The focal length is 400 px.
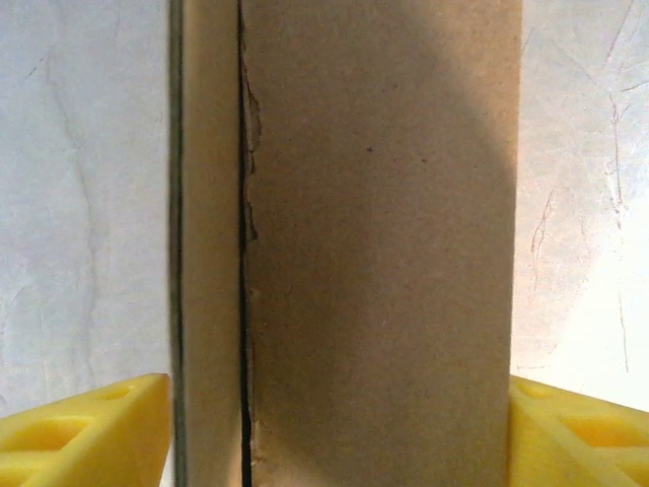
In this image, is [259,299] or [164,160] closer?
[259,299]

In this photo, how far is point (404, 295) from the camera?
0.074m

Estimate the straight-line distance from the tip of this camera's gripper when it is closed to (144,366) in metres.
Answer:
0.233

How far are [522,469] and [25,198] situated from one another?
35.3cm

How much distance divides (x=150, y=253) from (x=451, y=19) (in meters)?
0.250

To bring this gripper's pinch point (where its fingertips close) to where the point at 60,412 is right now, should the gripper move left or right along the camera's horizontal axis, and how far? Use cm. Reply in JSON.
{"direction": "left", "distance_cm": 4.7}

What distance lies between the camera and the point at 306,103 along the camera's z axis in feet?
0.245

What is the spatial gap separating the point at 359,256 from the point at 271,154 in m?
0.026

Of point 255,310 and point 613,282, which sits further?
point 613,282

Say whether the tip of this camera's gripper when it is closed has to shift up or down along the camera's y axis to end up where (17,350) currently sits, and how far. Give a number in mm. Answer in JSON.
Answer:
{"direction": "down", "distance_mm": 49}

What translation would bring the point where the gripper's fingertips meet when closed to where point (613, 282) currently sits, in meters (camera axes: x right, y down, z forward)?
(0.149, -0.016, 0.107)

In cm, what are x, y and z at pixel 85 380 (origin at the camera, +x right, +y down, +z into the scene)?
(-17.6, 10.3, 29.8)

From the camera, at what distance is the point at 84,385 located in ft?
0.979

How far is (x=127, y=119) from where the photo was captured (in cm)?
26.9

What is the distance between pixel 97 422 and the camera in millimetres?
68

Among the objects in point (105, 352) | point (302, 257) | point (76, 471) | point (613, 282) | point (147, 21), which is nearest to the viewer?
point (76, 471)

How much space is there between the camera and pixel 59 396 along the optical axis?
30.6 cm

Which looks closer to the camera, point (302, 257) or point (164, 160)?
point (302, 257)

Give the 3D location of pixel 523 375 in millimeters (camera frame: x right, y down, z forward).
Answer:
(112, 71, 215)

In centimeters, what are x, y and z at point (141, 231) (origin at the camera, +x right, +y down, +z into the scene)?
(-12.2, -0.9, 27.3)

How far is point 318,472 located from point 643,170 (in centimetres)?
21.2

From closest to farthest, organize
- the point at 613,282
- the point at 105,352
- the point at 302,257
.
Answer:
the point at 302,257 < the point at 613,282 < the point at 105,352

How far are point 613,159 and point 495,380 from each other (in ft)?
0.595

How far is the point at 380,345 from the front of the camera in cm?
7.6

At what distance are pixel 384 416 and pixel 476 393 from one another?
18 mm

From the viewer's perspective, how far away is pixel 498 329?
71 mm

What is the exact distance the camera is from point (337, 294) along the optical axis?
7.7 centimetres
